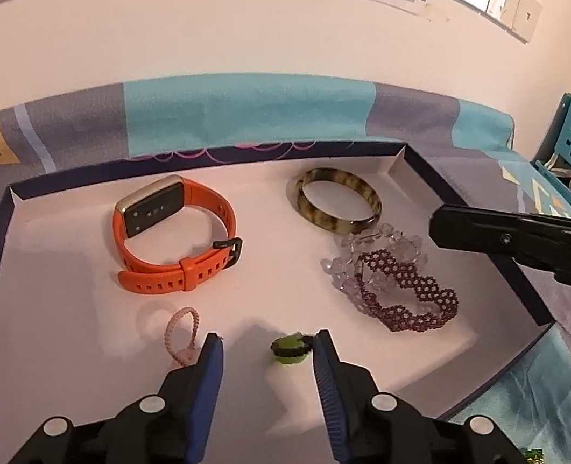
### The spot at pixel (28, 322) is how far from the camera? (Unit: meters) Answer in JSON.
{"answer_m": 0.121}

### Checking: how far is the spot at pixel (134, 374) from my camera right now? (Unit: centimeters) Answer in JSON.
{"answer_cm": 12.0}

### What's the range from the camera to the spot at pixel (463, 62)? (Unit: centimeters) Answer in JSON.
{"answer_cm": 37.1}

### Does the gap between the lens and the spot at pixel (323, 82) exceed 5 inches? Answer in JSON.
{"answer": true}

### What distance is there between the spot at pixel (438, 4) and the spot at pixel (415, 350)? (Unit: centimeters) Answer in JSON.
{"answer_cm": 37.8}

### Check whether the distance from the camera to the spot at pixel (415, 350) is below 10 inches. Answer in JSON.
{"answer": true}

